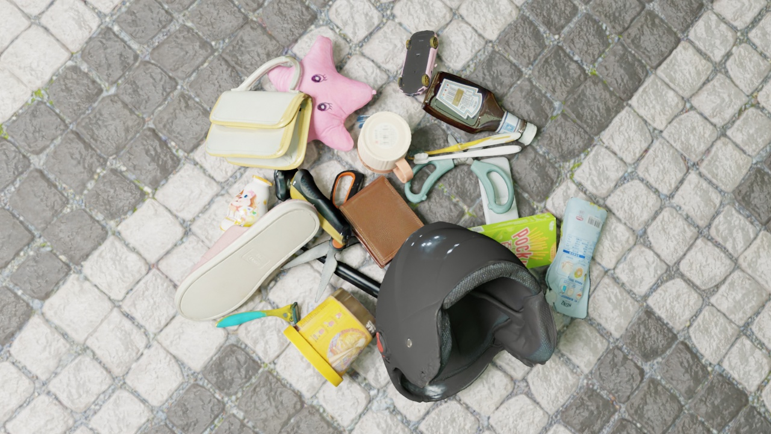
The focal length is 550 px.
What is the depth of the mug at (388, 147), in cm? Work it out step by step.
Opposite edges: (384, 111), (384, 174)
Real size parallel to the image plane ≈ 10.1 cm
Size in pixels = 174 - 111 = 63 px
Depth = focal length · real size / size in pixels = 550 · 10.1 / 63 = 88.2 cm
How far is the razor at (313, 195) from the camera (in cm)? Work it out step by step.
Opposite edges: (274, 173), (352, 229)
Real size parallel to the image plane ≈ 15.1 cm
Size in pixels = √((352 - 274)² + (229 - 173)²) = 96 px
Depth = focal length · real size / size in pixels = 550 · 15.1 / 96 = 86.5 cm
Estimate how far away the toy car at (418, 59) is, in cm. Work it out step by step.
Opposite edges: (426, 30), (412, 96)
Real size parallel to the image plane ≈ 11.4 cm
Size in pixels = √((426 - 412)² + (96 - 30)²) = 67 px
Depth = focal length · real size / size in pixels = 550 · 11.4 / 67 = 93.6 cm
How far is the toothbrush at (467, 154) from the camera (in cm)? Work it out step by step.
Opposite edges: (413, 159), (521, 149)
Real size parallel to the image plane ≈ 18.0 cm
Size in pixels = √((521 - 413)² + (159 - 149)²) = 108 px
Depth = focal length · real size / size in pixels = 550 · 18.0 / 108 = 91.7 cm
